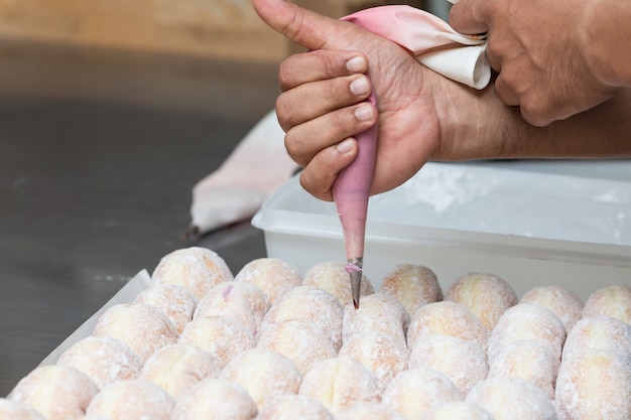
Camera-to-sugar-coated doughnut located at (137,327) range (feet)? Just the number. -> 4.1
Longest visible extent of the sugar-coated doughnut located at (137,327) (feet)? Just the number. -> 0.2
